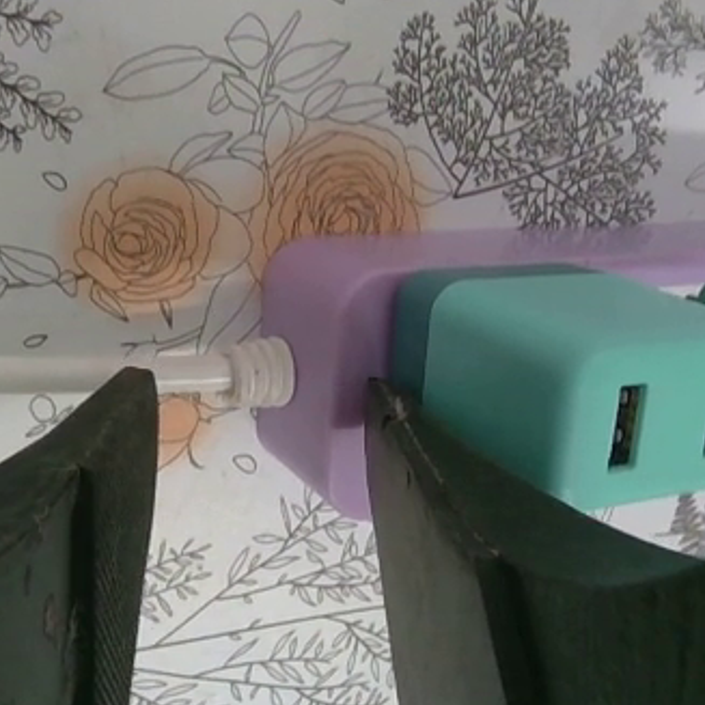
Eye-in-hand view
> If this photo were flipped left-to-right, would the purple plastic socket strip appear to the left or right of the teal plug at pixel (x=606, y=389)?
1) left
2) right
2
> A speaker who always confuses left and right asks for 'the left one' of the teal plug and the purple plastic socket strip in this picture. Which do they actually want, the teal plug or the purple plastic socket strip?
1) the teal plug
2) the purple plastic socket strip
1
